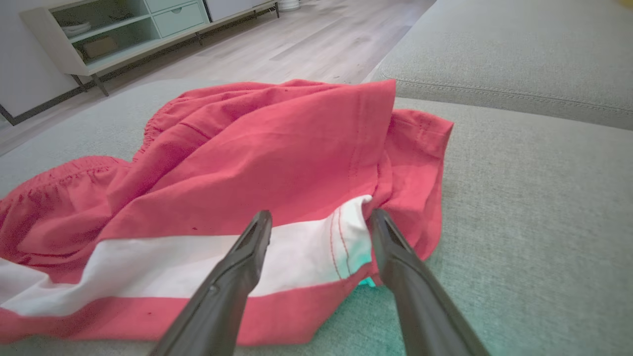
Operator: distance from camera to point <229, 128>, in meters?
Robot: Around 0.146 m
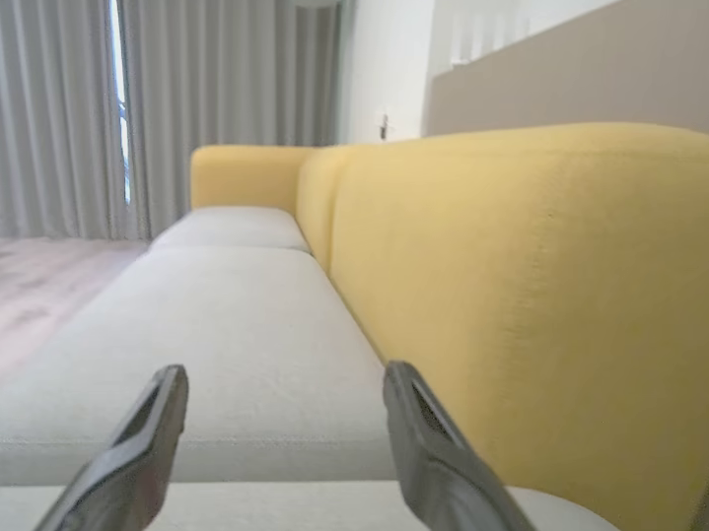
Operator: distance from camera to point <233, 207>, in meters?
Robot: Around 2.677 m
